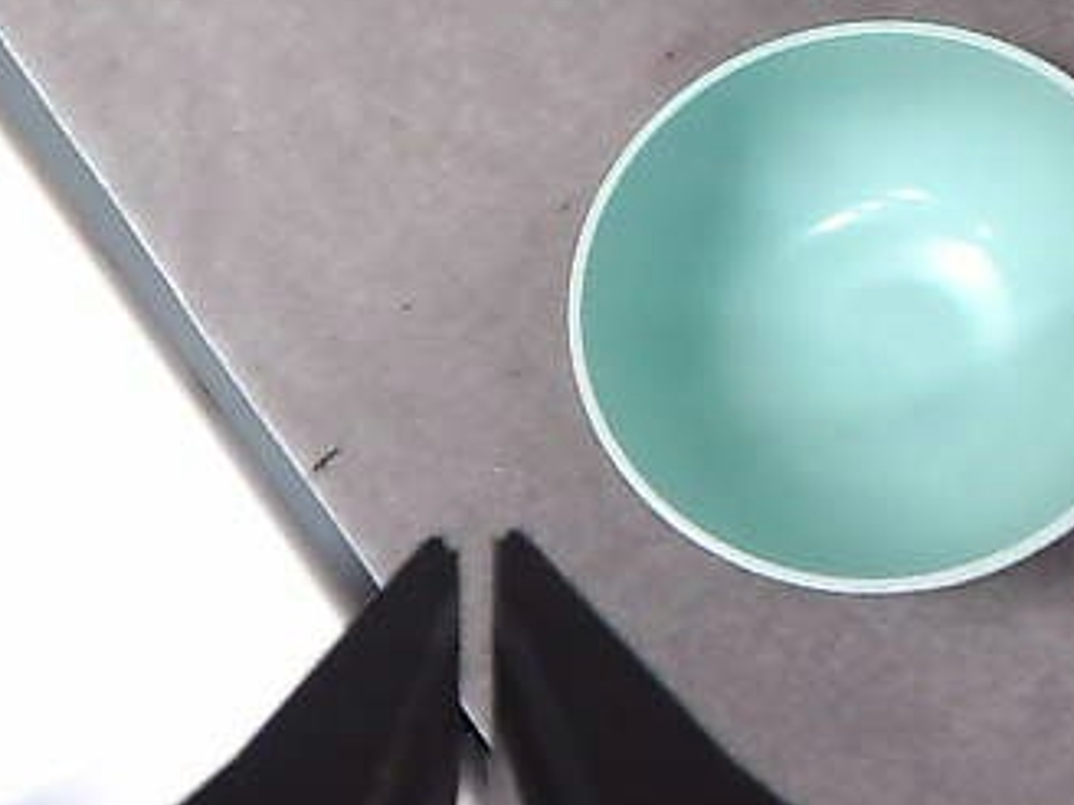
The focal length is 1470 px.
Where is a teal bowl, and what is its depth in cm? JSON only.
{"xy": [882, 299], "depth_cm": 34.5}
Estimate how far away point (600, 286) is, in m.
0.319
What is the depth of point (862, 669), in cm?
32.3
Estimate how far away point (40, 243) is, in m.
0.449
